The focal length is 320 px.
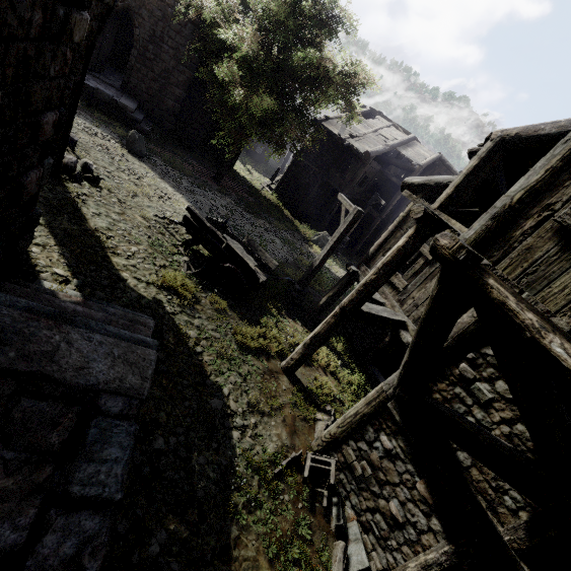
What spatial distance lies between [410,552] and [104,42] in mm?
25578

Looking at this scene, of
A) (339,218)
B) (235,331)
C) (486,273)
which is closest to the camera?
(486,273)

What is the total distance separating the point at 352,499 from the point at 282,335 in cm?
503

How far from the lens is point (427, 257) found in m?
8.99

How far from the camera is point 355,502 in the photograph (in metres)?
6.19

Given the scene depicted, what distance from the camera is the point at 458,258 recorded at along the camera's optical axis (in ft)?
10.8

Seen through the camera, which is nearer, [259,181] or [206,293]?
[206,293]

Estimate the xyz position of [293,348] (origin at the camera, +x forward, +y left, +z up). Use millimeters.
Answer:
(10062, -258, -1952)

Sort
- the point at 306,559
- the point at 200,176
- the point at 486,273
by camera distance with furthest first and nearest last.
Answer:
the point at 200,176 → the point at 306,559 → the point at 486,273

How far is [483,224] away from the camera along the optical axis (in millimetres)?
3510

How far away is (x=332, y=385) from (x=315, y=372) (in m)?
0.71

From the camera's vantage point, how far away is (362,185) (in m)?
24.4

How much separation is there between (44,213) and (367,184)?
71.7 ft

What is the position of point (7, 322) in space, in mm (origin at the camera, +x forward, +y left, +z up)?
(3808, 3203, -421)

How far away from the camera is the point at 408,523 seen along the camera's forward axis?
17.7 feet

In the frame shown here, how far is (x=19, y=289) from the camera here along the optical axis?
16.2ft

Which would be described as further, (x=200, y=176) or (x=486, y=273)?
(x=200, y=176)

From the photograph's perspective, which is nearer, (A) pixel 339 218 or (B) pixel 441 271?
(B) pixel 441 271

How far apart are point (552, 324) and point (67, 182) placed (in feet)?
37.6

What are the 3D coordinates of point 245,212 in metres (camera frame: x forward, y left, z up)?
(18.79, 2.27, 4.21)

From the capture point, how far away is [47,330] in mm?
3999

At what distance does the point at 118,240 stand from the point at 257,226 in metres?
9.72

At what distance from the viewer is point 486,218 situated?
3.51 metres
